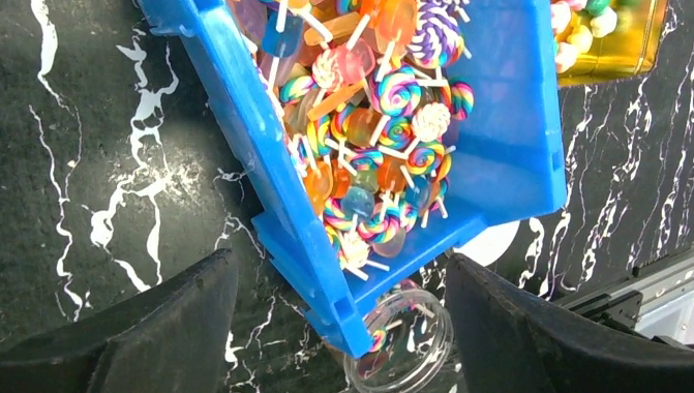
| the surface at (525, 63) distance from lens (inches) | 8.7 |
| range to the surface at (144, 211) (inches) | 9.9 |
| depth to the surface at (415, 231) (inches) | 12.2 |
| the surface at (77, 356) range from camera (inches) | 2.5 |
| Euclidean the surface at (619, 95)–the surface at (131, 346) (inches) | 19.5 |
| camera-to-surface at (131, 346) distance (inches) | 3.0 |
